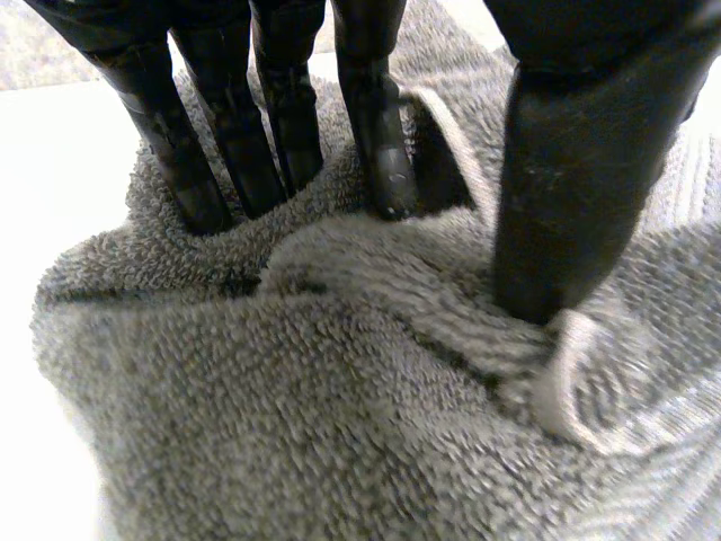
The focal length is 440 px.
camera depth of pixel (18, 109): 467 mm
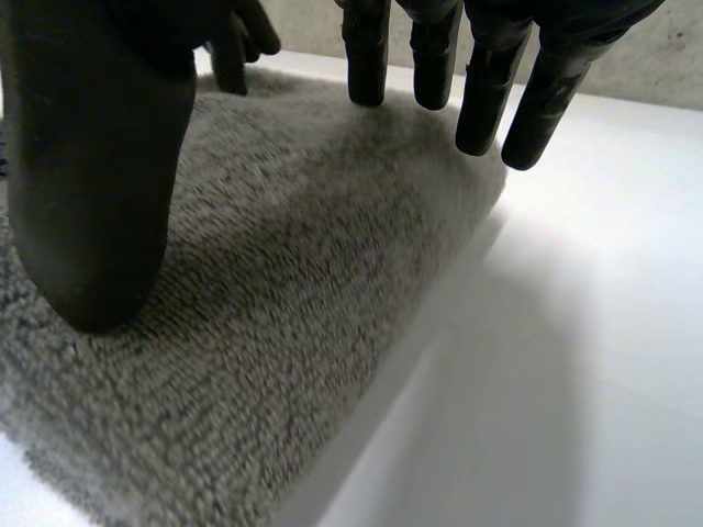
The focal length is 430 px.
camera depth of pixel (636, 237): 281 mm
